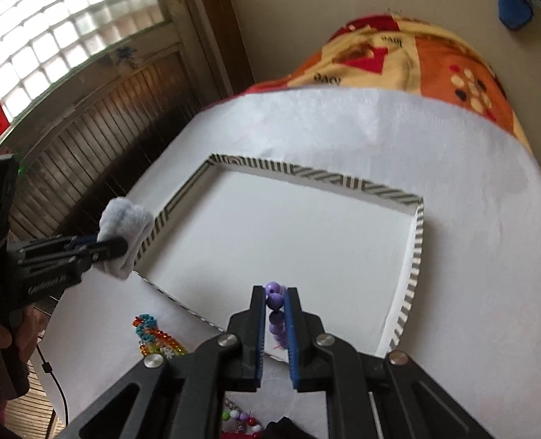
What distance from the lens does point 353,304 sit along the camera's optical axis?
22.2 cm

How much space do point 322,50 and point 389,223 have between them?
0.471 meters

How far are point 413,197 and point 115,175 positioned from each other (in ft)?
2.008

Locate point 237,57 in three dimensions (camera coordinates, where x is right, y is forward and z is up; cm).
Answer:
(-10.9, 66.0, 55.1)

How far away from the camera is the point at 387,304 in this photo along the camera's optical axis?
21.3cm

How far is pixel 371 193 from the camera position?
0.282 meters

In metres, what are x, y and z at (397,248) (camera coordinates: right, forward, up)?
(0.149, 0.249, -0.032)

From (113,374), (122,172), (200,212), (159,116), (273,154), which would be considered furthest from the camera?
(159,116)

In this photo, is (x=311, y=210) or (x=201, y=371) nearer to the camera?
(x=201, y=371)

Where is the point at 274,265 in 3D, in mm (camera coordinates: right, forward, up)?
(5, 269, -53)

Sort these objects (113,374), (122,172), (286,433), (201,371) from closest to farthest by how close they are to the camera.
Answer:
(201,371), (286,433), (113,374), (122,172)

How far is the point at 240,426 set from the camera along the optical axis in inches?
6.29

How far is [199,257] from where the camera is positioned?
29.7 centimetres

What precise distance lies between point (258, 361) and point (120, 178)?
59.6 centimetres

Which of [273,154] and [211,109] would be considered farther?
[211,109]

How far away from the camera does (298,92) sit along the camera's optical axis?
40.3 cm

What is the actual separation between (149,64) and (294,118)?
41.7cm

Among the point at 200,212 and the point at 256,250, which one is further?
the point at 200,212

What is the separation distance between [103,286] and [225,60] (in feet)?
2.351

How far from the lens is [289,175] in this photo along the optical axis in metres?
0.334

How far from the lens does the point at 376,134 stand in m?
0.321

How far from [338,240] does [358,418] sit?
9.50 inches

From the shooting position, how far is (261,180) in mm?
360
